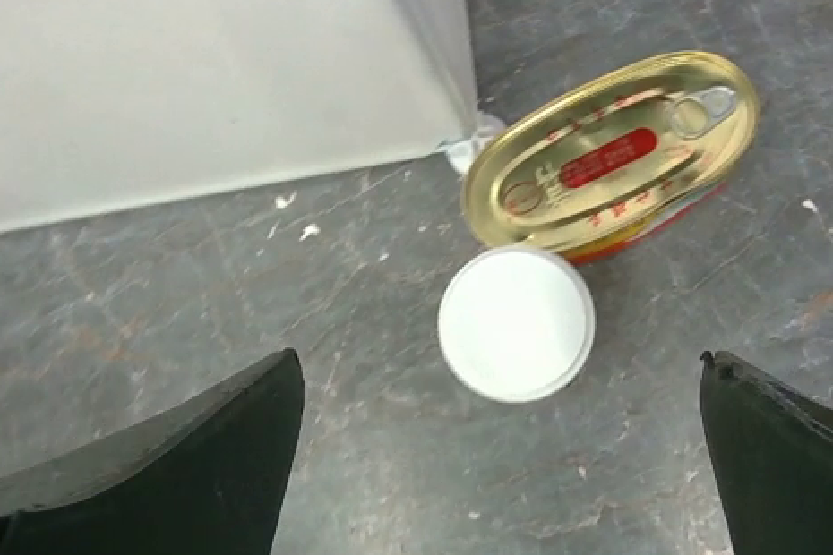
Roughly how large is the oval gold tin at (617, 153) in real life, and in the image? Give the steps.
Actual span: about 14.6 cm
Endpoints: (478, 237), (745, 77)
Span in the image = sqrt((745 - 478)^2 + (237 - 77)^2) = 311 px
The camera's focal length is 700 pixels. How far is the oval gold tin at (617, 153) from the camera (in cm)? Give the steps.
Depth = focal length * actual span / span in the image = 700 * 14.6 / 311 = 32.9 cm
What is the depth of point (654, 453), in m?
0.349
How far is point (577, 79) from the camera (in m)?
0.383
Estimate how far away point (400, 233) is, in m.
0.385
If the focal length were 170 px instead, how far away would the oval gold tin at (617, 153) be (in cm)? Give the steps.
Depth = focal length * actual span / span in the image = 170 * 14.6 / 311 = 8.0 cm
